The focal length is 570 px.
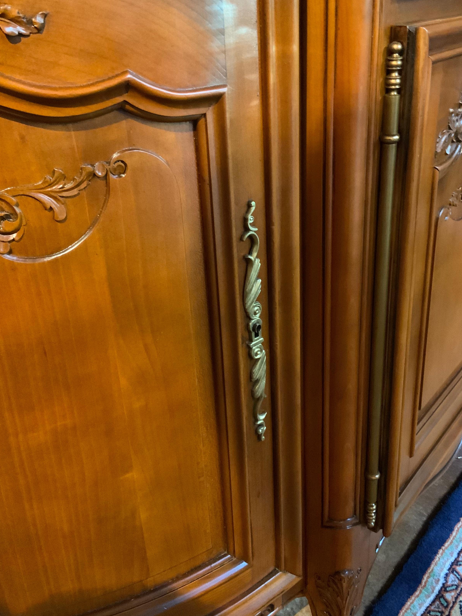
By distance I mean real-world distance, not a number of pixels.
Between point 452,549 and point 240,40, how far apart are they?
2.97 feet

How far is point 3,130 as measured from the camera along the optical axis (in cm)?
40

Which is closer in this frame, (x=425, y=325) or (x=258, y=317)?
(x=258, y=317)

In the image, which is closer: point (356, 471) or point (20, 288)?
point (20, 288)

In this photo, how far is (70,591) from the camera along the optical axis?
57cm

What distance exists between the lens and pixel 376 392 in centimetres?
66

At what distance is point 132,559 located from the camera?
0.58m

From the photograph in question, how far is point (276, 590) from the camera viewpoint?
709 millimetres

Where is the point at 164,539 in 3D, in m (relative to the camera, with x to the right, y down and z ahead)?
(-0.07, 0.23, 0.59)

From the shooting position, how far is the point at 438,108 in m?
0.59

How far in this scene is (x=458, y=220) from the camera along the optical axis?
2.44 ft

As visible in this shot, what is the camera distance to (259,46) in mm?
455

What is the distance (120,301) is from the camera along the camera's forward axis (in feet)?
1.57

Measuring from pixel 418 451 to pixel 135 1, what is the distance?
2.18ft

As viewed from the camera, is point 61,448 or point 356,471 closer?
point 61,448

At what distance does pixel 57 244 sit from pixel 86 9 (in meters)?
0.17

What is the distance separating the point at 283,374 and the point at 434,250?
10.1 inches

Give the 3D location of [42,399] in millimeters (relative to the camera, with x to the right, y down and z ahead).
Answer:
(-155, 75, 481)

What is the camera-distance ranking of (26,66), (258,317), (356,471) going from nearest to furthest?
(26,66) → (258,317) → (356,471)

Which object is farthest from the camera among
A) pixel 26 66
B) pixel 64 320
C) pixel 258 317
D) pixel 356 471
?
pixel 356 471

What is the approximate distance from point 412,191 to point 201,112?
24 centimetres

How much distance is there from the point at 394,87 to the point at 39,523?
19.9 inches

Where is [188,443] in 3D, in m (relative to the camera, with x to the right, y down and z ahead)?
(-0.04, 0.13, 0.57)
